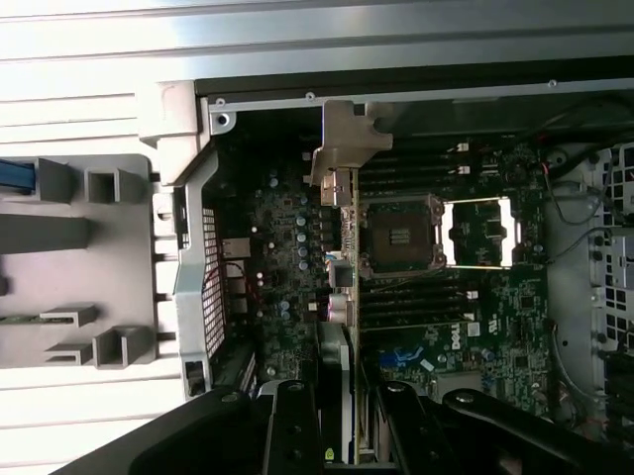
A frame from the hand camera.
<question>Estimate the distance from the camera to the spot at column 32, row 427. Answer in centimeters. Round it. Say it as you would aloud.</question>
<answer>thirty-nine centimetres</answer>
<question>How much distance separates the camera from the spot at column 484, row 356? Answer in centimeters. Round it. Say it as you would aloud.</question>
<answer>thirty-eight centimetres</answer>
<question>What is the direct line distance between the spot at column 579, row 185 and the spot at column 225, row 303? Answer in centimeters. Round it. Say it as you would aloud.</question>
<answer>thirty-six centimetres</answer>
